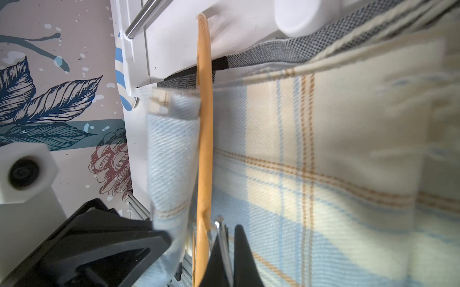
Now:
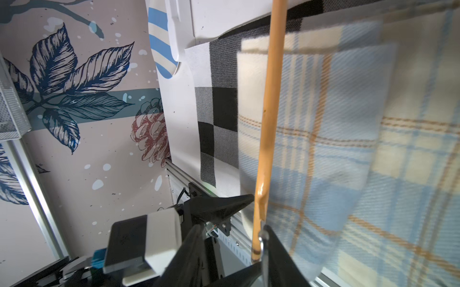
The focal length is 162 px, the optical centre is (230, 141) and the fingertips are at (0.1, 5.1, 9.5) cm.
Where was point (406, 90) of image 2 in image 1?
[269, 138]
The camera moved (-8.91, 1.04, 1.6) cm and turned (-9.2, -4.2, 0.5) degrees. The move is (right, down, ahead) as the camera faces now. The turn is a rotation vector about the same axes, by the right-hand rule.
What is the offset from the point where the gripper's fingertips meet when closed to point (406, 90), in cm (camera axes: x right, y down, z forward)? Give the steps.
In image 1: (269, 138)
Lens distortion: small
Corrected for the turn = (269, 138) rotated by (9.2, 4.2, -0.5) degrees = (282, 111)
Parallax in x = 282 - 406 = -124 px
Pixels from centre = 282 - 230 = 52 px
Depth = (focal length * move right - pixels from centre * move ahead) / parallax = (162 * (-8.91) - 52 * 1.6) / (-124) = (-1443.42 - 83.2) / (-124) = -1526.62 / (-124) = 12.3 cm
Right of the camera ~ 13.4 cm
Down from the camera ~ -3.6 cm
Offset = (right, down, depth) - fingertips = (13.4, -3.6, 12.3) - (0.1, 5.1, 9.5) = (13.3, -8.7, 2.8) cm
Between the fingers? no
